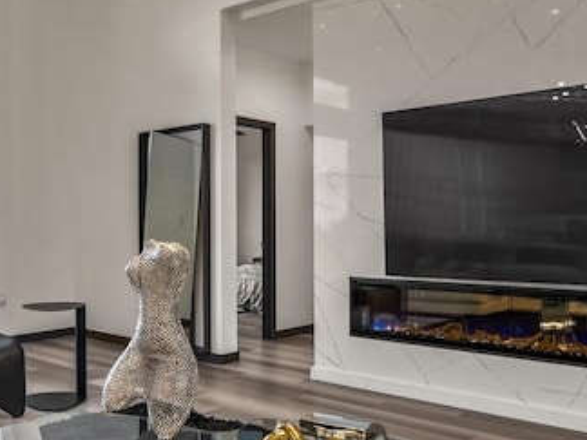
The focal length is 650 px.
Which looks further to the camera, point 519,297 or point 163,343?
point 519,297

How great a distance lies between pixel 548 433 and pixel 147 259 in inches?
97.3

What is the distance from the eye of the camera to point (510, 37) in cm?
374

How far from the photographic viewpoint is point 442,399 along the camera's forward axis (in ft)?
13.3

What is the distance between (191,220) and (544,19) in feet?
10.2

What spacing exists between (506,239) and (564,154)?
57 cm

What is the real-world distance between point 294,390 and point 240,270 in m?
3.72

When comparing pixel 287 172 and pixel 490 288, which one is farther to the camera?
pixel 287 172

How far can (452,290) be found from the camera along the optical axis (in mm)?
4055

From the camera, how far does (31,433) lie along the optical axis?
2.19 metres

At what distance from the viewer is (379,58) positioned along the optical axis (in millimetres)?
4325

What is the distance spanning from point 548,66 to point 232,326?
3.13 metres

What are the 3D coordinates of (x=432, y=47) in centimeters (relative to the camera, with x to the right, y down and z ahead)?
(88, -109, 408)

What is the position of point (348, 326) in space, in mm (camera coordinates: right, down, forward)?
(381, 731, 4511)

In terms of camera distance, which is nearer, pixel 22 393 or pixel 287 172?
pixel 22 393

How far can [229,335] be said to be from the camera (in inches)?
210

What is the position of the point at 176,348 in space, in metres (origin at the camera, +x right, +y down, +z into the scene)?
(-0.39, 0.43, 2.19)

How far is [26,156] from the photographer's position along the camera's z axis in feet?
20.2

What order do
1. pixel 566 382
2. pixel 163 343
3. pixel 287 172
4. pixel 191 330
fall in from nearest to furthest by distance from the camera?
1. pixel 163 343
2. pixel 566 382
3. pixel 191 330
4. pixel 287 172

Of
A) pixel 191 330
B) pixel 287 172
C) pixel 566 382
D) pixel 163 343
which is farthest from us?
pixel 287 172

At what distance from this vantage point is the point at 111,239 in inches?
245

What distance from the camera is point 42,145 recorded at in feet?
20.6

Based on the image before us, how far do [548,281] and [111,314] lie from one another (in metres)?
4.06
